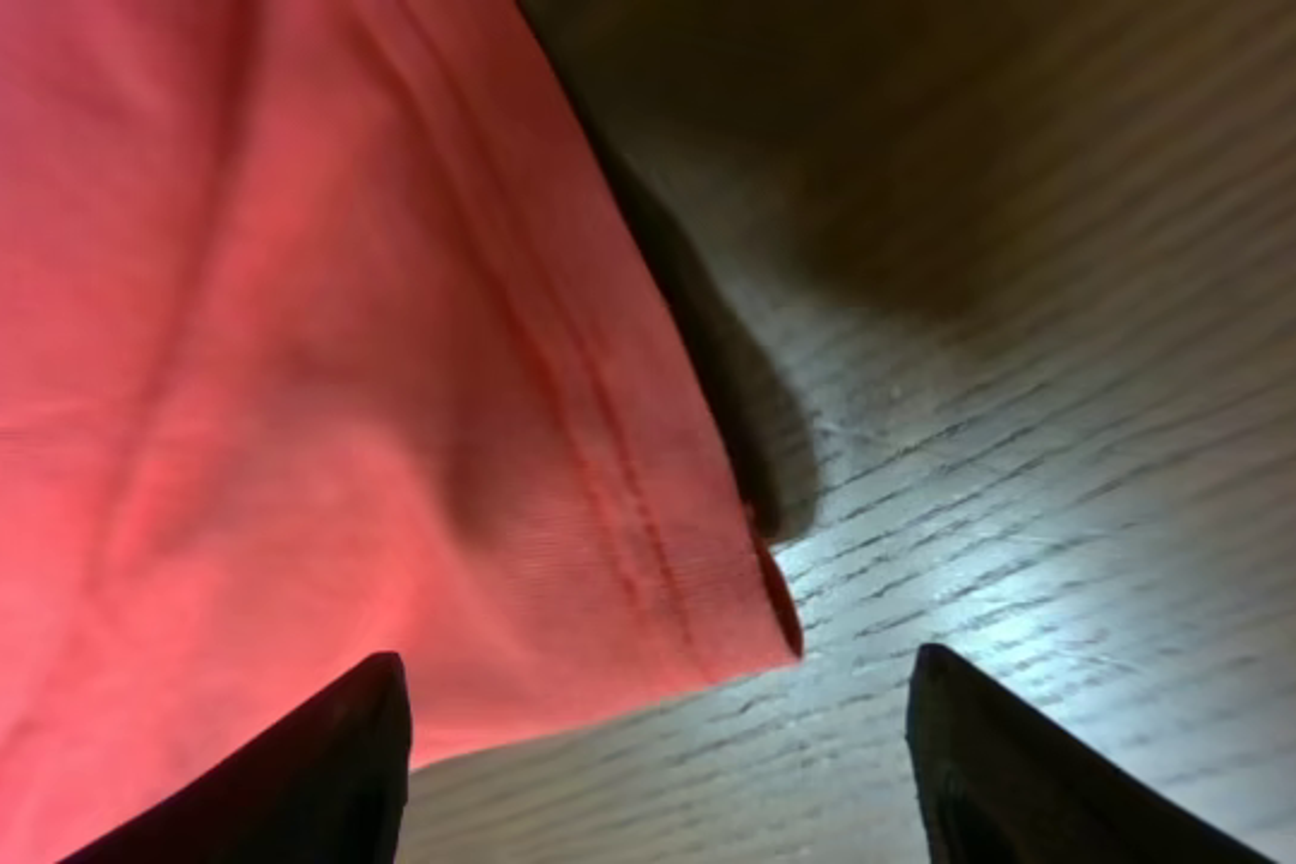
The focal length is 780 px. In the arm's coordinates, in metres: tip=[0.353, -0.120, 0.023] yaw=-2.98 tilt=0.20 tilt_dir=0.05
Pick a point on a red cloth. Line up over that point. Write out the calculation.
Red cloth: at (306, 430)
Spot straight below the gripper: (696, 558)
Error right in the picture ≈ -0.065 m
Error up in the picture ≈ 0.018 m
Picture right, in the arm's axes = (cos(yaw), sin(yaw)) = (cos(-2.98), sin(-2.98)) = (-0.987, -0.161)
Picture up, in the arm's axes = (-sin(yaw), cos(yaw)) = (0.161, -0.987)
Move = error right × picture right + error up × picture up = -0.065 × (-0.987, -0.161) + 0.018 × (0.161, -0.987) = (0.067, -0.007) m
Target = tip + move = (0.353, -0.120) + (0.067, -0.007) = (0.420, -0.127) m
Length of the move = √(0.067² + (-0.007)²) = 0.067 m
Lined up to begin with (within 0.02 m)? 0.067 ≥ 0.02, so no
